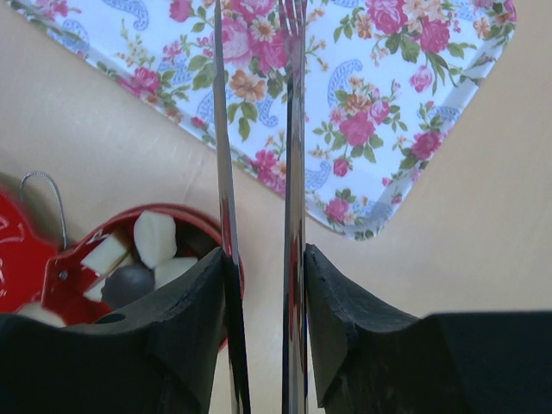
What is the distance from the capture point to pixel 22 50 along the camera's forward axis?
8.56 inches

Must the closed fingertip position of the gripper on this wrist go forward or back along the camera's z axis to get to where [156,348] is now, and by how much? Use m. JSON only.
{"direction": "back", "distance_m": 0.088}

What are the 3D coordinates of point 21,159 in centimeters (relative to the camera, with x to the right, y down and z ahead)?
(-17.0, -3.3, 22.3)

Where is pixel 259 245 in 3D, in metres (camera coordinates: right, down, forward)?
(-0.013, 0.026, 0.250)

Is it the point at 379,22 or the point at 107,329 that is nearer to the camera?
the point at 107,329

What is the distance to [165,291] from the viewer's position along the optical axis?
0.095 meters

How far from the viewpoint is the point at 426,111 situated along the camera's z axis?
255 mm

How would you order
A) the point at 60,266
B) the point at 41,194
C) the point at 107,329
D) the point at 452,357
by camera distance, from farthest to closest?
1. the point at 41,194
2. the point at 60,266
3. the point at 107,329
4. the point at 452,357

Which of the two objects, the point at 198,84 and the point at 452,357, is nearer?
the point at 452,357

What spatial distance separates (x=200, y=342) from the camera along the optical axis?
0.307 feet

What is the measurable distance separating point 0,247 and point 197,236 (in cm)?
12.0

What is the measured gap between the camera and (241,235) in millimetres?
248

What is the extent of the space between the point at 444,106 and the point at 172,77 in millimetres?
198

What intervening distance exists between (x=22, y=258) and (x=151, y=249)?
8.3 centimetres

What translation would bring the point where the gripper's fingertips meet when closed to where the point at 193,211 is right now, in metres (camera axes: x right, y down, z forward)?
(-0.053, -0.018, 0.088)

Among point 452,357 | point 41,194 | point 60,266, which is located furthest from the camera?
point 41,194

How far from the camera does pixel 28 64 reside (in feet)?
0.717

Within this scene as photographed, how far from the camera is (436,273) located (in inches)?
10.66

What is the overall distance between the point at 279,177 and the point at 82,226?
0.461 ft

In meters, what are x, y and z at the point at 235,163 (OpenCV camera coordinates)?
(-0.030, -0.033, 0.242)

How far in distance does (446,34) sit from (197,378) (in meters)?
0.280

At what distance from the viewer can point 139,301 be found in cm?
8.9

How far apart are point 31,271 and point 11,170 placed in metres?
0.069

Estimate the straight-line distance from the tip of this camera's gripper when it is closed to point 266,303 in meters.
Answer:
0.117

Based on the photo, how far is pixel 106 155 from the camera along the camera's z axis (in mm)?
230

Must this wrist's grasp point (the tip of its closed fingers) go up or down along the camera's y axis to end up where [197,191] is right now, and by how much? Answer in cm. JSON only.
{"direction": "up", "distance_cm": 3.2}

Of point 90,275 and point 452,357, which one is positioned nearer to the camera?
point 452,357
